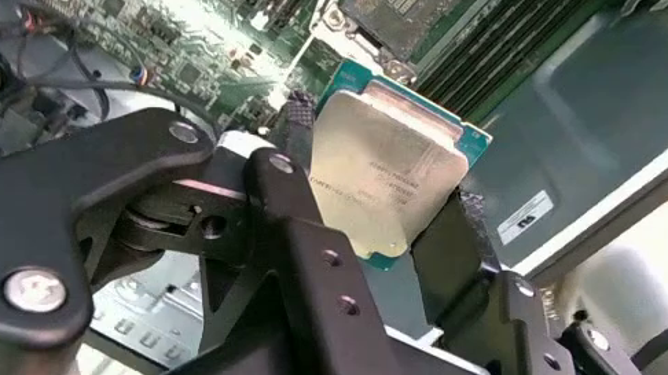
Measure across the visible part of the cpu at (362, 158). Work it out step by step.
Physical size ≈ 4.2 cm
Endpoints: (313, 128), (442, 206)
Apparent size = √((442 − 313)² + (206 − 128)²) = 151 px
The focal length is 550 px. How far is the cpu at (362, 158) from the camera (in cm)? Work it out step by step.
Depth = focal length × physical size ÷ apparent size = 550 × 4.2 ÷ 151 = 15.3 cm
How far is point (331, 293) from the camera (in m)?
0.079
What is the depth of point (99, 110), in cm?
37.6
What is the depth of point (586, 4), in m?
0.312
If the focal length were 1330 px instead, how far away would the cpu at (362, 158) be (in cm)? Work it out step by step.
Depth = focal length × physical size ÷ apparent size = 1330 × 4.2 ÷ 151 = 37.0 cm
